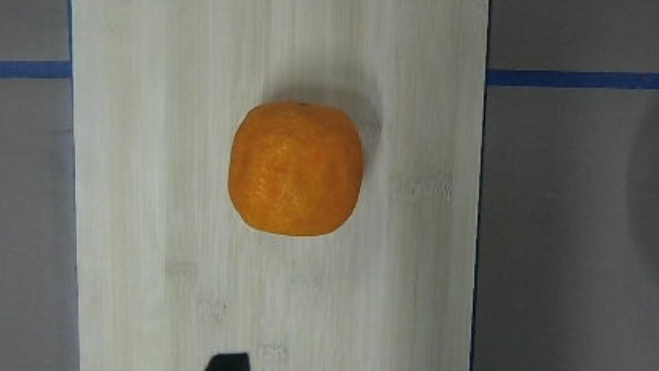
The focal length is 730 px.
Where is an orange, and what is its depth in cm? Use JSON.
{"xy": [296, 169], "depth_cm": 37.3}
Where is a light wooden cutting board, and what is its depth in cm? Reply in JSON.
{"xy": [212, 13], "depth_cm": 42.8}
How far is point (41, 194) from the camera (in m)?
0.447
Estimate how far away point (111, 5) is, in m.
0.426
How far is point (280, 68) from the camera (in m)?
0.434
